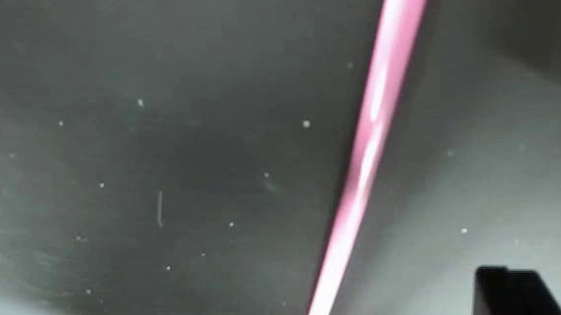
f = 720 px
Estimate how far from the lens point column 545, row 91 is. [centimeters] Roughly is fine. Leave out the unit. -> 15
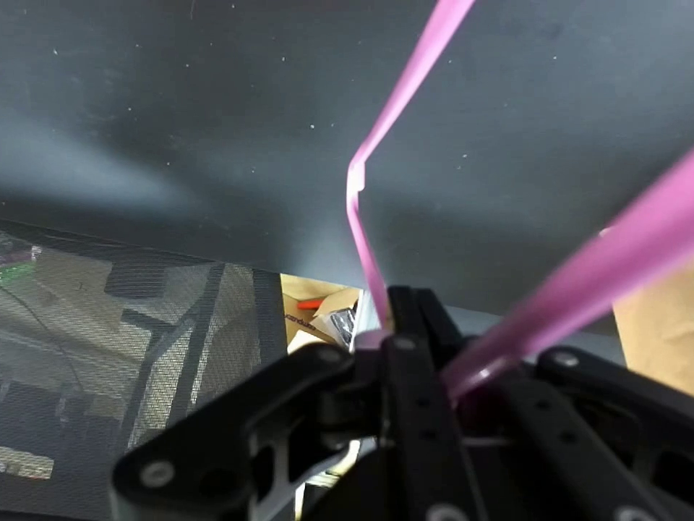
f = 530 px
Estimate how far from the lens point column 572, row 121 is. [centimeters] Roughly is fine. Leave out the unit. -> 39
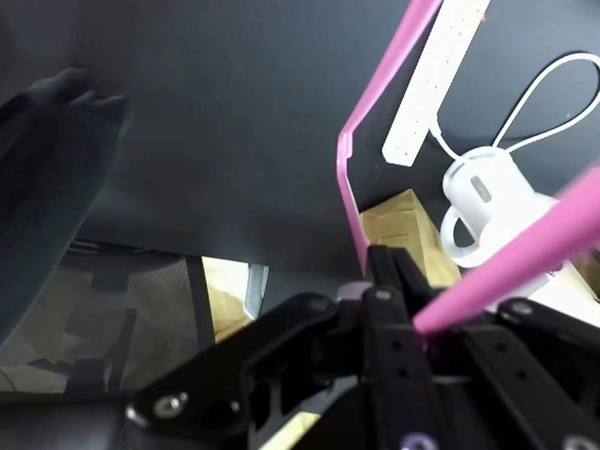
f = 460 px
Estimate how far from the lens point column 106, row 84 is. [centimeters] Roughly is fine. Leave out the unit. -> 72
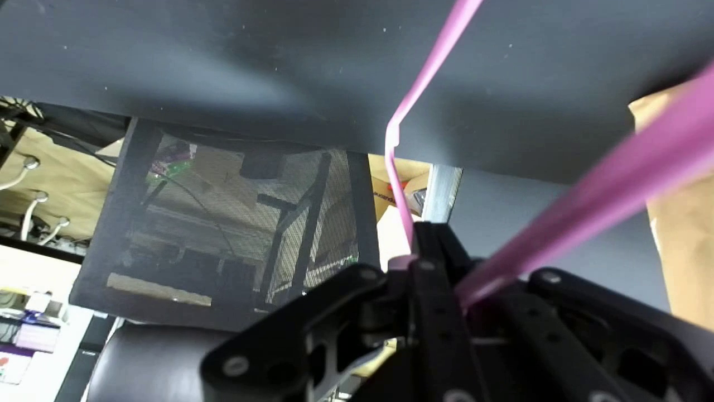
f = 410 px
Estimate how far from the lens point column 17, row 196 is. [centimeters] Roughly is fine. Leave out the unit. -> 330
